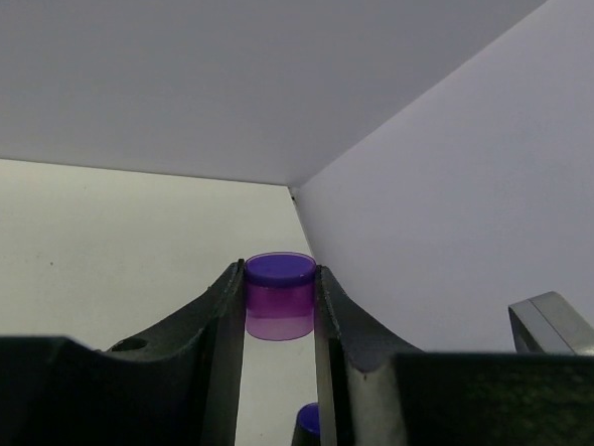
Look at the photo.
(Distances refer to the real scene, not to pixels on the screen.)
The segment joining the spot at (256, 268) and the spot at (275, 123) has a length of 578 mm.
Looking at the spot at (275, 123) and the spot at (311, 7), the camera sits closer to the spot at (311, 7).
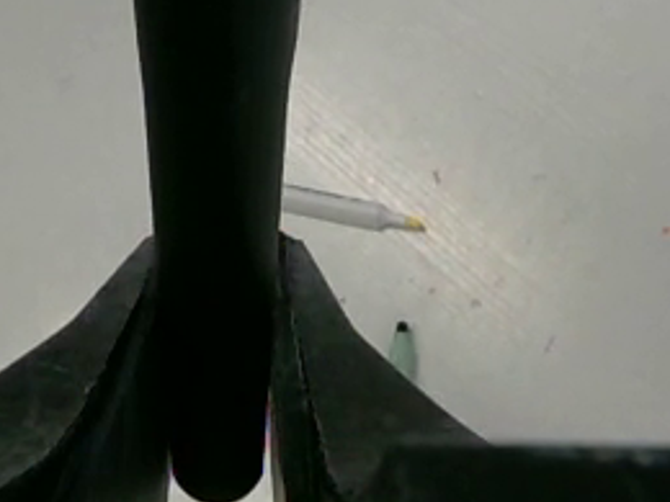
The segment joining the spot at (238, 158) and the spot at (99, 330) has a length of 24 mm.
